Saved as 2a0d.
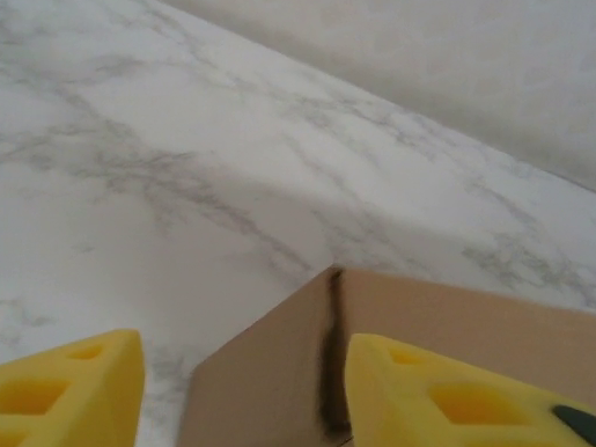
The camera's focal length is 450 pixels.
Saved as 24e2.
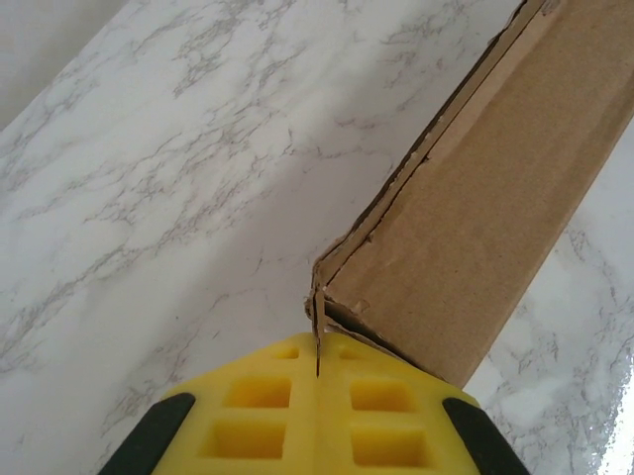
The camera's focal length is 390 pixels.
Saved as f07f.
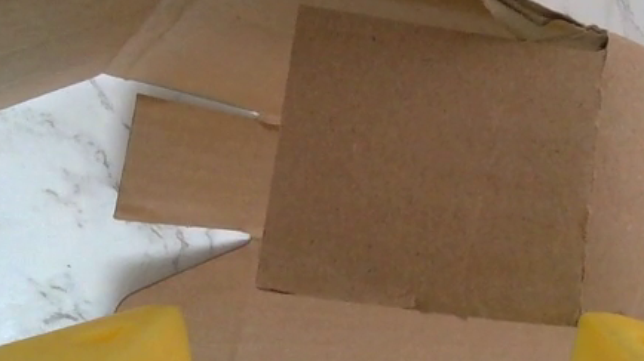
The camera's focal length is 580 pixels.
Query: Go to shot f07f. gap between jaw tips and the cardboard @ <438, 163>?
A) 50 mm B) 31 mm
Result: B
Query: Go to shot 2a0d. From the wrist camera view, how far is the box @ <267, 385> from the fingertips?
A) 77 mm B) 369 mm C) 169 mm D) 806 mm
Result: A
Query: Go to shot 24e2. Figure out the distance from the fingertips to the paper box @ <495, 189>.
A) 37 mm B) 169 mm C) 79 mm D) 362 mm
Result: C
